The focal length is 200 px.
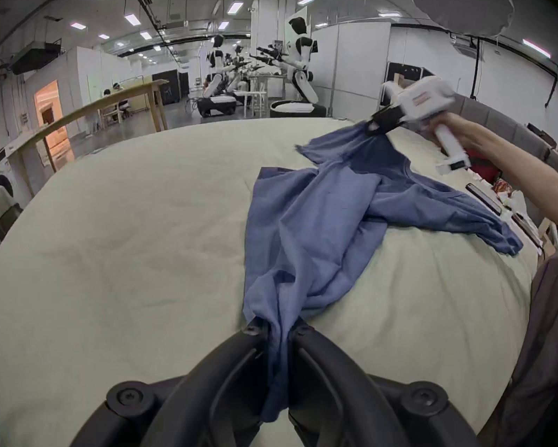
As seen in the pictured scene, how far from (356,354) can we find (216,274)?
0.527ft

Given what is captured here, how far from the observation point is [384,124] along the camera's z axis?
1.218 feet

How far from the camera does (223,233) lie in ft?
0.827

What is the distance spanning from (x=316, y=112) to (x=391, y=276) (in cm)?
253.7

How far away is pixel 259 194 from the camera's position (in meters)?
0.308

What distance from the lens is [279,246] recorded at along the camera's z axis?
22.4 cm

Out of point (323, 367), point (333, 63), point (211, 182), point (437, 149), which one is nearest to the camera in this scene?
point (323, 367)

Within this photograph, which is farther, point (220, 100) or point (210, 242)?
point (220, 100)

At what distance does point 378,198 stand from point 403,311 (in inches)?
7.00

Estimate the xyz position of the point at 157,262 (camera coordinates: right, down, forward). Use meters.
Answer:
(-0.147, 0.046, 0.209)

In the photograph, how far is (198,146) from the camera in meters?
0.535

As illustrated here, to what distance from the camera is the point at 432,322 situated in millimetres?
157

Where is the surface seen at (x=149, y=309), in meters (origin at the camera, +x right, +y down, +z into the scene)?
(-0.131, 0.086, 0.161)

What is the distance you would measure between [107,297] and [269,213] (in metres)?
0.235

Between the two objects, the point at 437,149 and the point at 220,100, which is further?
the point at 220,100

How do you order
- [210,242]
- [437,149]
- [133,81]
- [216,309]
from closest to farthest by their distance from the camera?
[216,309], [210,242], [437,149], [133,81]

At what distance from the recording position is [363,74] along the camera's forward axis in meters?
2.201

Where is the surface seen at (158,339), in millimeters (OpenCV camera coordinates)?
(-110, 105, 139)

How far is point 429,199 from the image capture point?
11.30 inches

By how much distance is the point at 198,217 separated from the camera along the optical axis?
0.904 feet

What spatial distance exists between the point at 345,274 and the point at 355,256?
31mm

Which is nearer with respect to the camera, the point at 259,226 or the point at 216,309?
the point at 216,309

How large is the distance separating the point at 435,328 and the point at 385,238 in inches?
5.58
